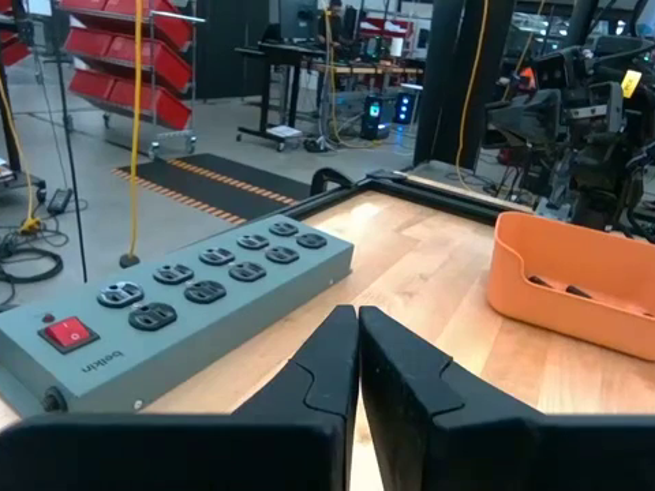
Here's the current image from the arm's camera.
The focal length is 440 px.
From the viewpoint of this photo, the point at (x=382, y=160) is 4.39 metres away.
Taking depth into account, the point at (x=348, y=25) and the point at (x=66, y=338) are 4.73 metres apart.
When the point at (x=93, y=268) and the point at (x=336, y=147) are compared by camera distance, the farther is the point at (x=336, y=147).
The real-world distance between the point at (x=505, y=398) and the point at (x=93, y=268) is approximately 2.27 metres.
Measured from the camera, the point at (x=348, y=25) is 4.42 metres away.
